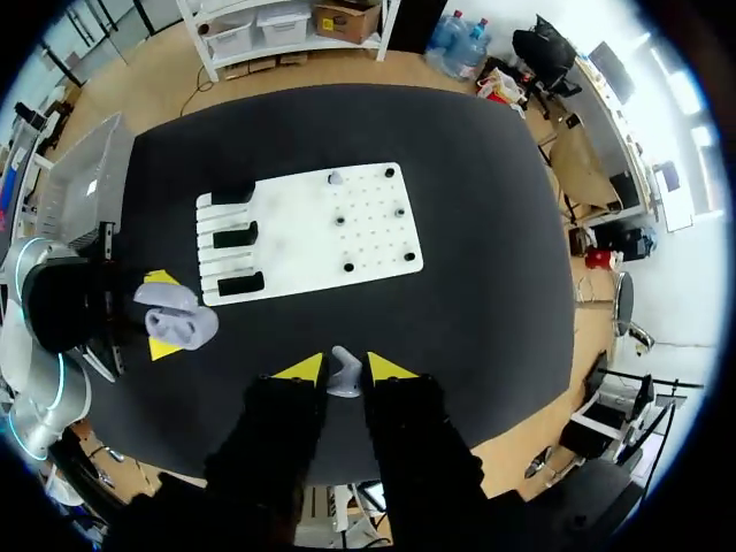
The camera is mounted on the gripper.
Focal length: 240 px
(1) Which object, the case seen at (x=176, y=314) or pixel (x=335, y=158), has more distance to the camera? Tell me briefly.
Solution: Pixel (x=335, y=158), by depth.
(2) In terms of distance to the camera, which is greater: pixel (x=174, y=177) or pixel (x=453, y=78)? Tell me briefly.
Solution: It would be pixel (x=453, y=78).
(3) Please report the distance between the lens and pixel (x=526, y=297). In mm, please. Tell me briefly.
Solution: Somewhere near 340mm.
